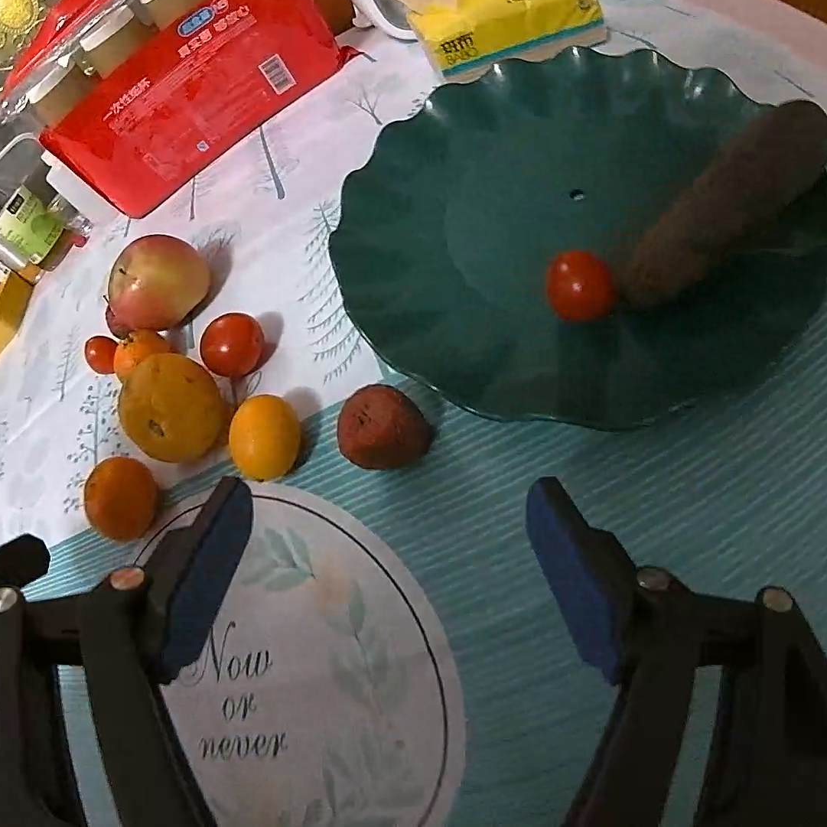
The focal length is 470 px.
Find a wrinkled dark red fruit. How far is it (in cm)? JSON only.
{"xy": [382, 425], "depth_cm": 16.3}
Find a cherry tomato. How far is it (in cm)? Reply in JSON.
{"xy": [579, 284], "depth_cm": 15.5}
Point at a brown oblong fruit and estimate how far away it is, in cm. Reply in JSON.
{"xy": [724, 208], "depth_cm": 12.3}
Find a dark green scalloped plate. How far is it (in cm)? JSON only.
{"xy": [463, 191], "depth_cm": 23.4}
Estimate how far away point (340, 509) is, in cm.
18.1
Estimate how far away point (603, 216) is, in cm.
18.8
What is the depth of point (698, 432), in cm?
13.7
